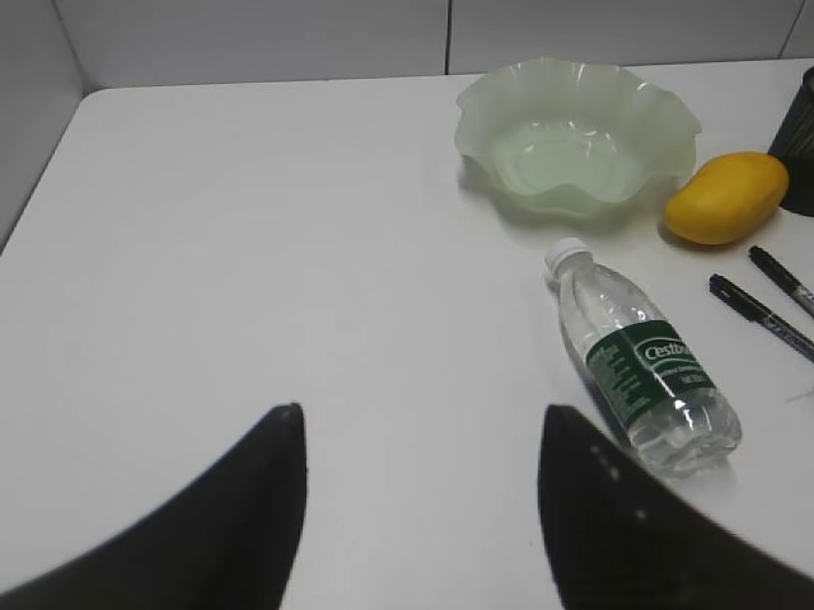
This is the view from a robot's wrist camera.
<question>Need depth of the bottle at (639, 360) from the camera.
1: 37.2 cm
2: 74.7 cm</question>
<answer>1</answer>
<question>Before I do anything, I need to know how wide the bottle at (639, 360) is.
1: 6.7 cm
2: 4.0 cm
3: 2.3 cm</question>
<answer>1</answer>
<question>What is the longest dimension of the bottle at (639, 360)?
1: 17.8 cm
2: 25.8 cm</question>
<answer>1</answer>
